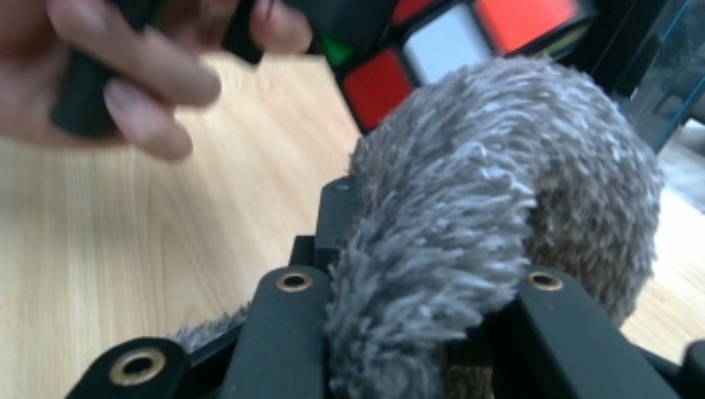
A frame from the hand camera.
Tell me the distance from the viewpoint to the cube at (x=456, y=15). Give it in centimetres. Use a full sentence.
The distance between the lens and the cube at (x=456, y=15) is 10 centimetres.

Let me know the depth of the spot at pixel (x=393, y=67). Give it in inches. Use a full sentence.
The range from the camera to the spot at pixel (x=393, y=67) is 4 inches.

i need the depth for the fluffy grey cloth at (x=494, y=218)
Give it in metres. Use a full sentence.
The camera is separated from the fluffy grey cloth at (x=494, y=218) by 0.06 metres.

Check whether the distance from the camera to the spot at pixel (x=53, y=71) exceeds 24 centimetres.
no

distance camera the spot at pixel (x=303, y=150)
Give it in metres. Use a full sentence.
The distance from the camera to the spot at pixel (x=303, y=150) is 0.34 metres.

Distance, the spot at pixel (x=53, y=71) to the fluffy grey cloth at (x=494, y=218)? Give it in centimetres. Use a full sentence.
A string stretched from the spot at pixel (x=53, y=71) to the fluffy grey cloth at (x=494, y=218) would measure 18 centimetres.

